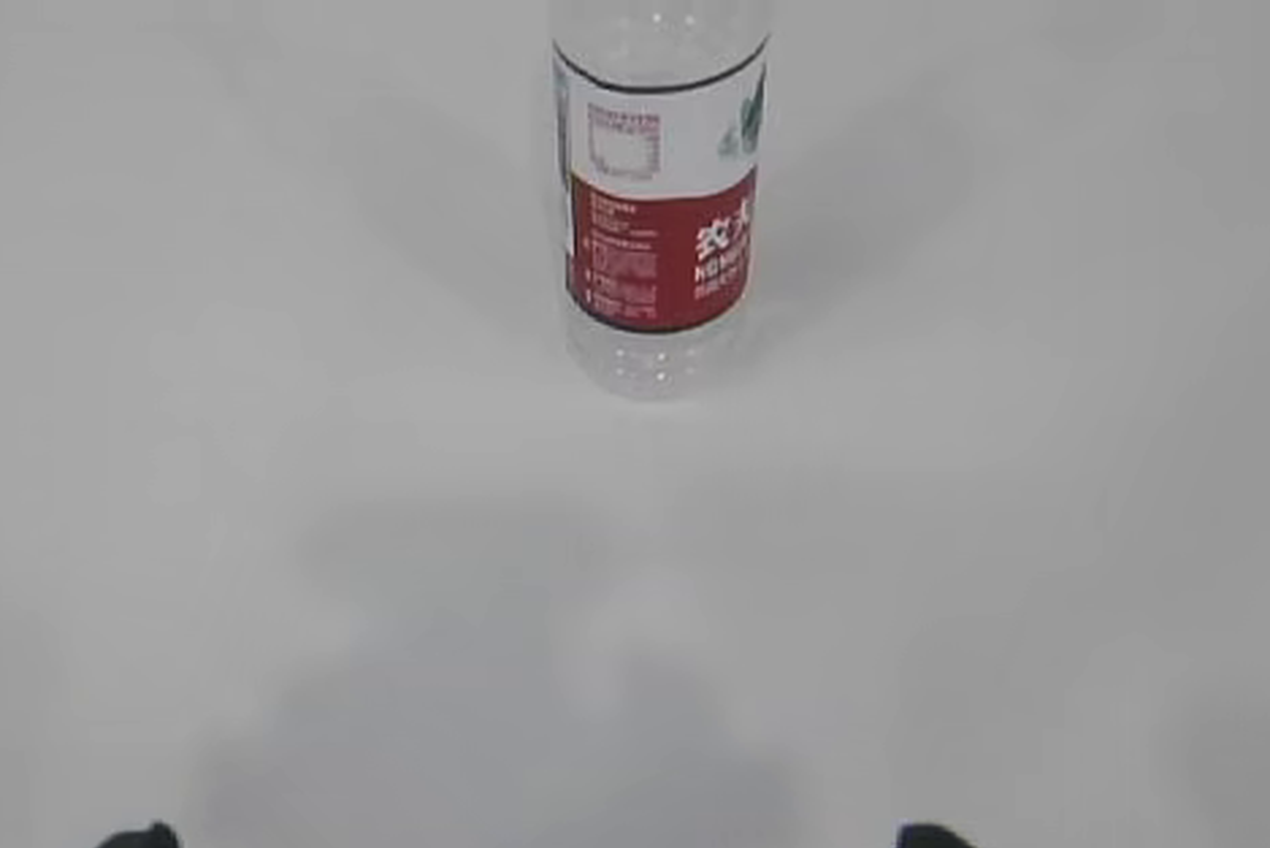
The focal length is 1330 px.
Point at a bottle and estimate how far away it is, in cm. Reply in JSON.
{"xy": [659, 74], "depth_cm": 36.5}
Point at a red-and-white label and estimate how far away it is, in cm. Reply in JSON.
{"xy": [659, 163], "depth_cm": 38.7}
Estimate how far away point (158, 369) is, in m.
0.50
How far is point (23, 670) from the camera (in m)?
0.43
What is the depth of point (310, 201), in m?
0.55
